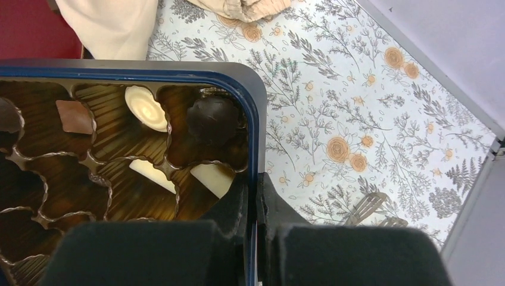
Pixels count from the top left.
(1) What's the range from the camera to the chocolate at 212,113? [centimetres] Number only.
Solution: 15.1
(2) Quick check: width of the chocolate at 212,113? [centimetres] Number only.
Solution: 3.2
